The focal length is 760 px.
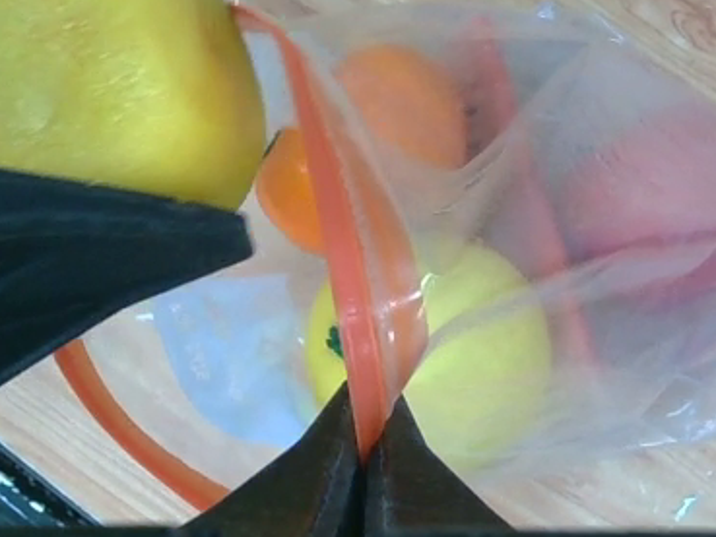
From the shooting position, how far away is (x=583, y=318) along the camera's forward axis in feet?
1.063

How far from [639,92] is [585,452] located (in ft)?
0.537

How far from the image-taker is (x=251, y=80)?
0.161m

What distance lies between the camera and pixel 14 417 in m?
0.394

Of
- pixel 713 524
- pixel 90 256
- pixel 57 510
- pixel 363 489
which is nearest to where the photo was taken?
pixel 363 489

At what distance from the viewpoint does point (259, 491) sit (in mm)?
90

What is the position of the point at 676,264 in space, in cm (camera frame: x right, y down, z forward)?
(13.9, -0.2, 32.2)

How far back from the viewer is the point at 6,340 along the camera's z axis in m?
0.143

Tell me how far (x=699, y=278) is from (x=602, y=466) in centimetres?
9.4

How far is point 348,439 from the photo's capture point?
0.362 ft

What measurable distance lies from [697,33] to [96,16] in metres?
0.285

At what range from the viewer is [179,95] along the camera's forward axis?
0.141 metres

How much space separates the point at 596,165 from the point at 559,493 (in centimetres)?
14.9

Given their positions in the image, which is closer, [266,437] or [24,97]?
[24,97]

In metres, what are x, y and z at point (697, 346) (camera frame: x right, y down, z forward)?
(0.148, 0.034, 0.319)

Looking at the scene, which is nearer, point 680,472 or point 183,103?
point 183,103

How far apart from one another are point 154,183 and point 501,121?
0.230 meters

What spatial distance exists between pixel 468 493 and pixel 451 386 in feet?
0.700

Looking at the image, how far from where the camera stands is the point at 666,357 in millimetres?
321

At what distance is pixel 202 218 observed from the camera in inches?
5.43

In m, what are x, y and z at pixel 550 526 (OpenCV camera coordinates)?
(0.088, 0.118, 0.335)

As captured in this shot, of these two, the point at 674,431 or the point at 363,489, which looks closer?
the point at 363,489

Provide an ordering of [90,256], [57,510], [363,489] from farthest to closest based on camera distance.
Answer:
[57,510] → [90,256] → [363,489]
